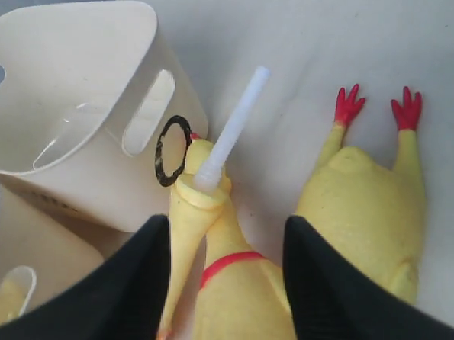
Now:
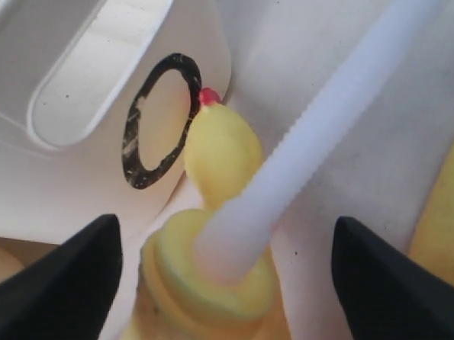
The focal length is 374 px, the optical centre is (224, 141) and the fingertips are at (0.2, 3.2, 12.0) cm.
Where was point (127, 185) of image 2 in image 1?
[157, 182]
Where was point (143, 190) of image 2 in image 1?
[166, 187]
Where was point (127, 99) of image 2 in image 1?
[156, 136]
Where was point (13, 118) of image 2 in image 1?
[117, 138]
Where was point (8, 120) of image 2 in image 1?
[115, 140]
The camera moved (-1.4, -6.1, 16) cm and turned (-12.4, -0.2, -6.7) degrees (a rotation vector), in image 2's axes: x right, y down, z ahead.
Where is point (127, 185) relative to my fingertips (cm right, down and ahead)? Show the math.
In image 1: (157, 182)
Lens distortion: small
With the camera's turn undone = (157, 182) rotated by (12.4, 0.2, 6.7) degrees = (159, 93)
Disparity in y = 93 − 185 = -92 px
Pixels from centre = 93 − 141 = -48 px
Depth = (focal length × move down − pixels from centre × move ahead) / disparity = (374 × (-6.1) − (-48) × 16) / (-92) = (-2281.4 − (-768)) / (-92) = -1513.4 / (-92) = 16.4 cm
Right of the camera = (x − centre x) × depth / focal length = (127 − 224) × 16.4 / 374 = -4.3 cm
Down from the camera = (y − centre y) × depth / focal length = (185 − 141) × 16.4 / 374 = 1.9 cm
From the fingertips = (right, down, depth) − fingertips = (-4.3, 1.9, 16.4) − (0.2, 3.2, 12.0) = (-4.5, -1.3, 4.4) cm
Between the fingers? no
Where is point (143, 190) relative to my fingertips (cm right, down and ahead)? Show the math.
In image 1: (166, 187)
Lens distortion: small
With the camera's turn undone = (166, 187) rotated by (12.4, 0.2, 6.7) degrees = (167, 99)
Disparity in y = 99 − 190 = -91 px
Pixels from centre = 99 − 141 = -42 px
Depth = (focal length × move down − pixels from centre × move ahead) / disparity = (374 × (-6.1) − (-42) × 16) / (-91) = (-2281.4 − (-672)) / (-91) = -1609.4 / (-91) = 17.7 cm
Right of the camera = (x − centre x) × depth / focal length = (143 − 224) × 17.7 / 374 = -3.8 cm
Down from the camera = (y − centre y) × depth / focal length = (190 − 141) × 17.7 / 374 = 2.3 cm
From the fingertips = (right, down, depth) − fingertips = (-3.8, 2.3, 17.7) − (0.2, 3.2, 12.0) = (-4.0, -0.9, 5.7) cm
Between the fingers? no
